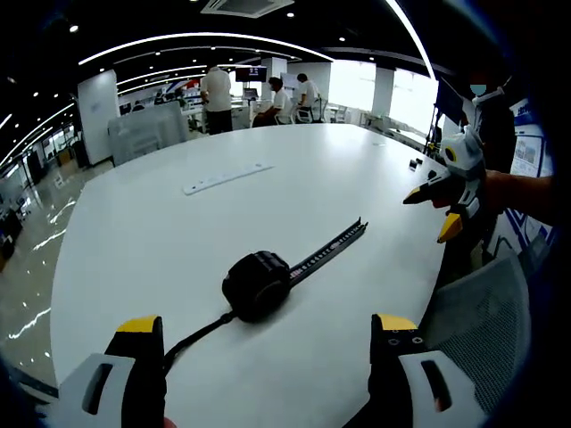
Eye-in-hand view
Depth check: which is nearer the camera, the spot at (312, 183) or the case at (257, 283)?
The case at (257, 283), it seems.
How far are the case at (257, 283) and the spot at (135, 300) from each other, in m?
Roughly 0.218 m.
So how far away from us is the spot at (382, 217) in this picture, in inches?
I'd estimate 16.4 in.
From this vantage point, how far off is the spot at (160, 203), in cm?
Close to 43.0 cm.
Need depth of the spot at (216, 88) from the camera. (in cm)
Close to 226.1 cm.
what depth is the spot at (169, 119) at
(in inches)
It's about 34.3 in away.
